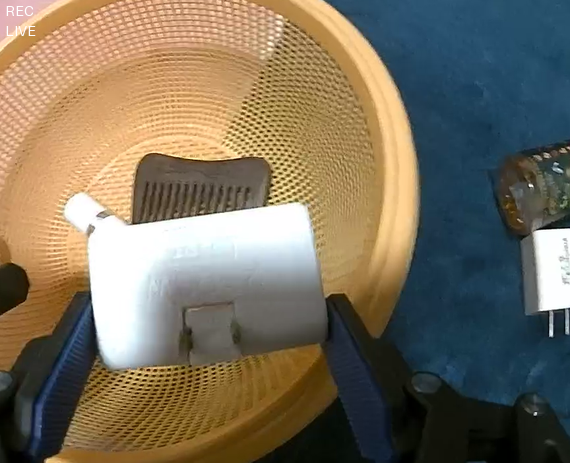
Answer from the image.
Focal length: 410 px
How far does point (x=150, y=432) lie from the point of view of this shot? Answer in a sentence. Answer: It's roughly 0.153 m from the lens.
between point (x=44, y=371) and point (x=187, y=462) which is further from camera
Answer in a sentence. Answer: Point (x=187, y=462) is more distant.
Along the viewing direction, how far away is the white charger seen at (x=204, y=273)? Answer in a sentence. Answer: It's roughly 0.104 m from the lens.
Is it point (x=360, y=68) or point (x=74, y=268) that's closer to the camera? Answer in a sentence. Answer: Point (x=360, y=68) is in front.
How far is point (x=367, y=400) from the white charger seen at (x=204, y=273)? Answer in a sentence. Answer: They're about 0.052 m apart.
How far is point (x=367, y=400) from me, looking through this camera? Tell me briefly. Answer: 0.082 m from the camera.
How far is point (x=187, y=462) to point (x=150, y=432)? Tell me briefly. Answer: ~0.043 m
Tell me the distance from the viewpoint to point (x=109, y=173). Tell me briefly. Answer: Estimated at 0.275 m.
